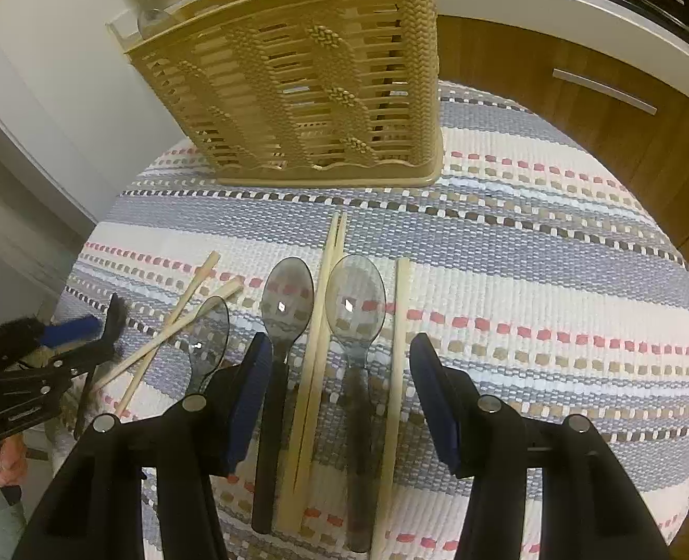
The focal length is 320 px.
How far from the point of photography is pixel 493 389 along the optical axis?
0.151 metres

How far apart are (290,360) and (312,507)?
0.089m

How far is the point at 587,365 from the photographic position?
0.462 ft

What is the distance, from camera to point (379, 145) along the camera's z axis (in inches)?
7.27

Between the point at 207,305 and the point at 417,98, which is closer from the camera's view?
the point at 417,98

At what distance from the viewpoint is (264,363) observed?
10.7 cm

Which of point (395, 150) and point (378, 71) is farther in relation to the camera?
point (395, 150)

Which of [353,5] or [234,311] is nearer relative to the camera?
[353,5]

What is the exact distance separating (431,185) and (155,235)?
236 mm

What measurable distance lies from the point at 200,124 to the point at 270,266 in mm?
115

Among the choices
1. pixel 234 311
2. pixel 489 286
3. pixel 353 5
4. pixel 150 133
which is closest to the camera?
pixel 353 5

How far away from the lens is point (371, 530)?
0.133 m

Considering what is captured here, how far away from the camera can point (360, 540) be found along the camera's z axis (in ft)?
0.430

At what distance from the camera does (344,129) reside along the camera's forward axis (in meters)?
0.175

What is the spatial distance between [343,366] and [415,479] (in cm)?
7.5

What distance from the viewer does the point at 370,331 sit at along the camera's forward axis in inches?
7.03

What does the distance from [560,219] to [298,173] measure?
0.617 feet

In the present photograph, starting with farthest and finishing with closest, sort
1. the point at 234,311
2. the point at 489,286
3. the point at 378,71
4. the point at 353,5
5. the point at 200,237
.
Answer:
the point at 200,237 → the point at 234,311 → the point at 489,286 → the point at 378,71 → the point at 353,5

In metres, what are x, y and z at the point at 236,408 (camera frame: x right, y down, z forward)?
(-0.029, 0.035, 0.078)

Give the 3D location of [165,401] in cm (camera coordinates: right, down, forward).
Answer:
(-12.4, 8.6, 18.6)

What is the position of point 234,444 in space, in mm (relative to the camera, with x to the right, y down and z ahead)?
(-28, 42, 71)

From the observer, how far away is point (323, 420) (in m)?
0.164

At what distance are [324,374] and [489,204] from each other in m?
0.149
